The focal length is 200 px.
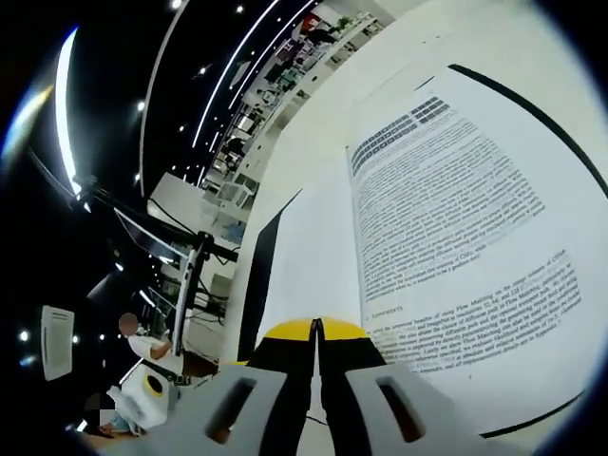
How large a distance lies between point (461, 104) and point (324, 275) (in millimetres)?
208

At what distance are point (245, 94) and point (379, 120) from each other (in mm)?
6389

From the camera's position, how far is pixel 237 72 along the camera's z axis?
4.280m

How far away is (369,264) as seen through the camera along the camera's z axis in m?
0.144

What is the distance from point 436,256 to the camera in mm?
101

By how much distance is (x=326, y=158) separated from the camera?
0.318m

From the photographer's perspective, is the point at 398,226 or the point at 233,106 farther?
the point at 233,106

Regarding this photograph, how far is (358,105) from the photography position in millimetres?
305

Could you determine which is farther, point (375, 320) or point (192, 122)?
point (192, 122)

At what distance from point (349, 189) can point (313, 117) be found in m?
0.449

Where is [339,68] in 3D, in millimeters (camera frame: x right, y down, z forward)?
(114, -674, 619)

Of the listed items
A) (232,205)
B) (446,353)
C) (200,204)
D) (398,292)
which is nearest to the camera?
(446,353)

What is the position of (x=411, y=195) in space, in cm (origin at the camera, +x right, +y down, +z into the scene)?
(7.4, -2.8, 13.4)

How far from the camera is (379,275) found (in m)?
0.132

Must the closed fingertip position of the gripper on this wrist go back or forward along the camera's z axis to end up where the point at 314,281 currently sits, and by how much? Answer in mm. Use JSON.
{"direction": "forward", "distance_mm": 71}

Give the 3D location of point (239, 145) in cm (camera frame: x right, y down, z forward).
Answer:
(-167.9, -201.4, 415.3)

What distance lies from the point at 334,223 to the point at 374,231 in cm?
6.1

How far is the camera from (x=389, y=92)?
23.5 cm

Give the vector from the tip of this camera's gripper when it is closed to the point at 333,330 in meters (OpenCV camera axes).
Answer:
(0.007, -0.013, -0.033)

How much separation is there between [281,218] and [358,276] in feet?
0.801

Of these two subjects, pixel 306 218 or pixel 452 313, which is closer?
pixel 452 313

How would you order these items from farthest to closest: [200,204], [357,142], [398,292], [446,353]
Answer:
[200,204] > [357,142] > [398,292] > [446,353]

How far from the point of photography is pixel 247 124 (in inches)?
198.89

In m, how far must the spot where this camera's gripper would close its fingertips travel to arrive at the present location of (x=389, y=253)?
0.069

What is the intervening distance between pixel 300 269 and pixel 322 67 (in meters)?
2.219

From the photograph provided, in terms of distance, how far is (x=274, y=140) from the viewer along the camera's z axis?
240.3 centimetres

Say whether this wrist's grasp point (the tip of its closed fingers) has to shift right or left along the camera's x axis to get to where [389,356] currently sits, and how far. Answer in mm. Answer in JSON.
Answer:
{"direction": "right", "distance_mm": 42}
